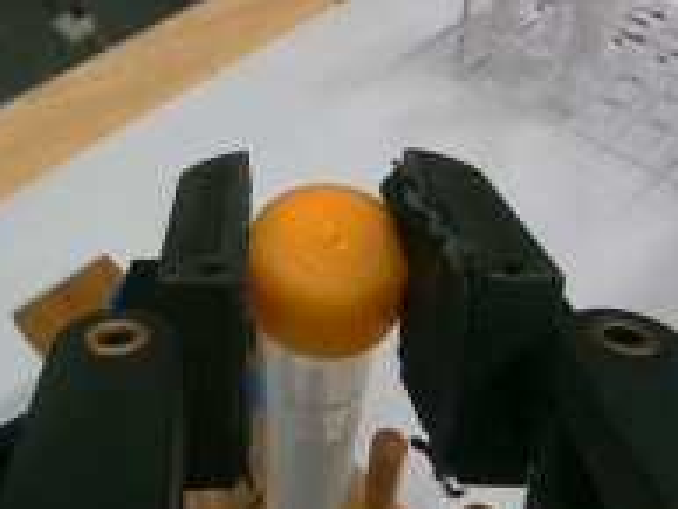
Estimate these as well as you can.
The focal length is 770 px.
- What's farther from the viewpoint: pixel (x=209, y=198) or pixel (x=314, y=114)? Use a full sentence.
- Between pixel (x=209, y=198) and pixel (x=314, y=114), the object deeper in the scene is pixel (x=314, y=114).
- Which one is more in the foreground, the orange screw cap @ (x=324, y=268) or pixel (x=107, y=36)? Use a full sentence.
- Between the orange screw cap @ (x=324, y=268) and pixel (x=107, y=36), the one closer to the camera is the orange screw cap @ (x=324, y=268).
- Depth-wise, pixel (x=426, y=296) or pixel (x=651, y=75): which comes first? Use a full sentence.
- Out of pixel (x=426, y=296) and pixel (x=651, y=75), closest to the camera is pixel (x=426, y=296).
- How far is pixel (x=518, y=15) from me, looking through this camera? Answer in millimeters. Tell me briefly.
- Measured from the camera, pixel (x=518, y=15) is 390mm away.
